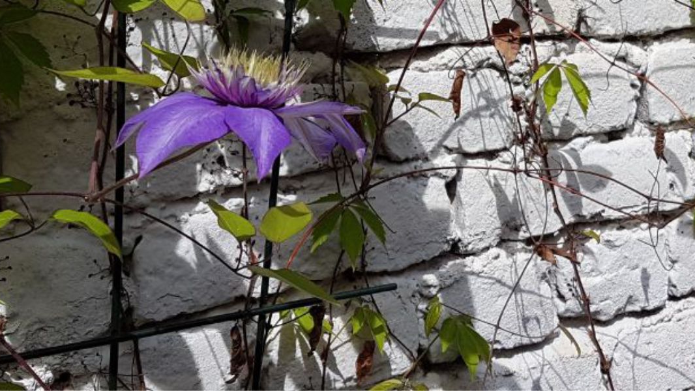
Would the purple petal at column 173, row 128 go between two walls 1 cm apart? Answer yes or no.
no
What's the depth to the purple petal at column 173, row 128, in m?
0.87 m
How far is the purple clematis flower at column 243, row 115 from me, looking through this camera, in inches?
35 in
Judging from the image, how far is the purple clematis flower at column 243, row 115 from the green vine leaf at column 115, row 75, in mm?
82 mm
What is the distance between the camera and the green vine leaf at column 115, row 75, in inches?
36 in
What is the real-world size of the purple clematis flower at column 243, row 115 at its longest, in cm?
13 cm
